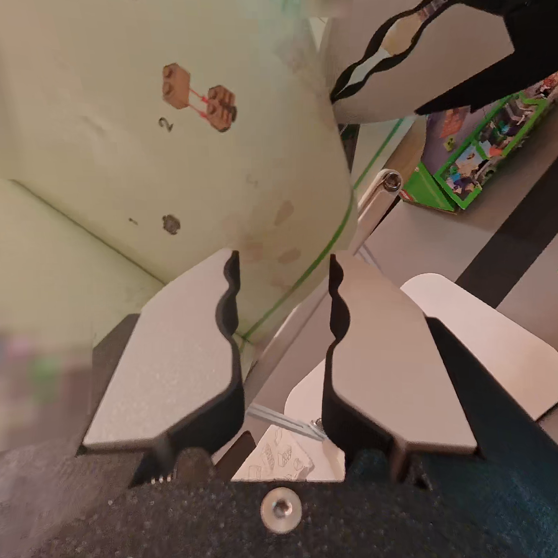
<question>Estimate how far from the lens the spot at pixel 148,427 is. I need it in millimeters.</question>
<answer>approximately 65 mm</answer>
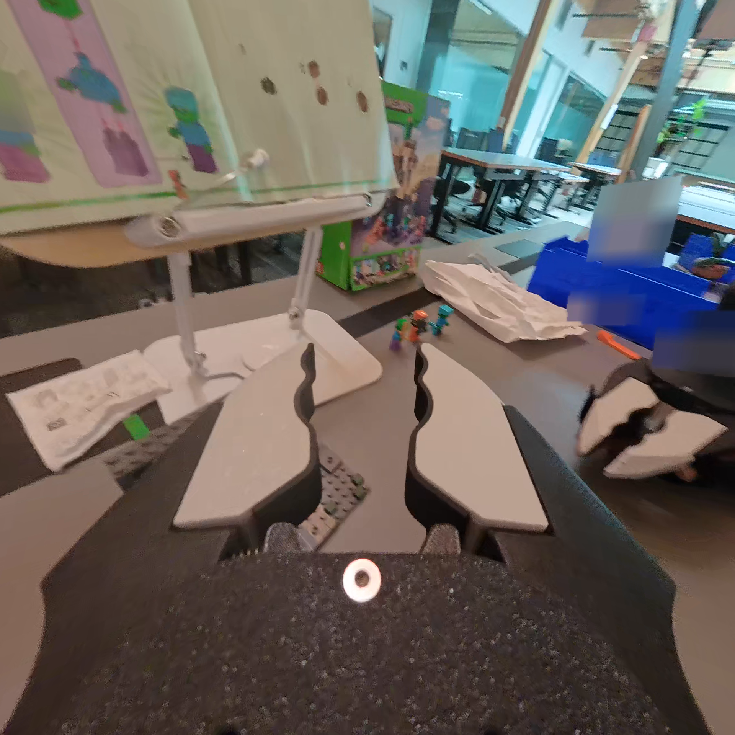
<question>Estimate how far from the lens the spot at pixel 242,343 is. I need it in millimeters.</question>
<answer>approximately 359 mm</answer>
